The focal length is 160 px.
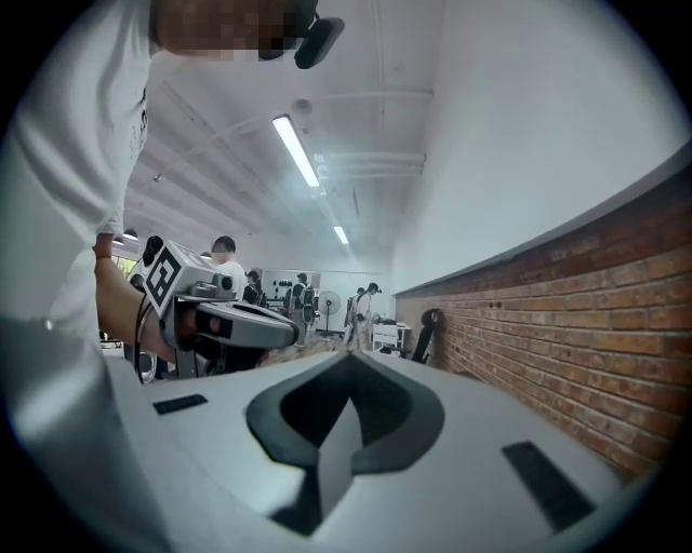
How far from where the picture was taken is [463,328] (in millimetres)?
1041

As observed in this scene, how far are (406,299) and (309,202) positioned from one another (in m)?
3.058

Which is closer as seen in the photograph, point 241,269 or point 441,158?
point 441,158

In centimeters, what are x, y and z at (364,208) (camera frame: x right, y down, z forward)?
(32.8, -140.0, 336.2)

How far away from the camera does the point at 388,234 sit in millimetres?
4387

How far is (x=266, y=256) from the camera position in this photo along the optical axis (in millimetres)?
5365

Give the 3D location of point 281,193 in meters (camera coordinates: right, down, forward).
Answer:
(-1.493, -1.765, 3.231)

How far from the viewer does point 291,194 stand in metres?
3.288

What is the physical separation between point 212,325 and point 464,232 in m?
1.160

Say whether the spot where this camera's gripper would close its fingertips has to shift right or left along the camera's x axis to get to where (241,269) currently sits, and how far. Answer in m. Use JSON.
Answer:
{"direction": "left", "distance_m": 1.045}

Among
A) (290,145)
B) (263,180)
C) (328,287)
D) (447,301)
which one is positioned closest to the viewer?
(447,301)

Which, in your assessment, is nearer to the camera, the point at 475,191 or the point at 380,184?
the point at 475,191

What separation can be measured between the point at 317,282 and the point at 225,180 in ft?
12.290

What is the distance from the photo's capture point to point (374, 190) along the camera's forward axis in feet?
8.921

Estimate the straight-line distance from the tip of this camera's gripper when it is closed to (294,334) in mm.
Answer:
77

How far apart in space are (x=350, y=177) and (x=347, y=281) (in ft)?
11.530

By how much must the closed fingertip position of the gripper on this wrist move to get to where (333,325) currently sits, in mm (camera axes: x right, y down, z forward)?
(-513, 1622, 5030)

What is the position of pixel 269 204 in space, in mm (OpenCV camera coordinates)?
(-2007, -1748, 3692)

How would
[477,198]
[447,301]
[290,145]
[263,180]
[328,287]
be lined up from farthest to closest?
1. [328,287]
2. [263,180]
3. [290,145]
4. [447,301]
5. [477,198]

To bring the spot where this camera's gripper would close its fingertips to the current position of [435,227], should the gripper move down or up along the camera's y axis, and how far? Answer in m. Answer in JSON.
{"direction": "up", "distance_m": 0.485}

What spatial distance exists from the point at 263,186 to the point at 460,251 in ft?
11.705

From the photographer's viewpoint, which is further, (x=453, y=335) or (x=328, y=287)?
(x=328, y=287)

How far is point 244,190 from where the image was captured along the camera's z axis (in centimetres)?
312.0

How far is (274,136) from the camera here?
1809 mm

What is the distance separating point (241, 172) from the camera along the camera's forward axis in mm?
2331

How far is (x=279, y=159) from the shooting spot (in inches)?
89.28

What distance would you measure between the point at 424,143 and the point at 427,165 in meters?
0.330
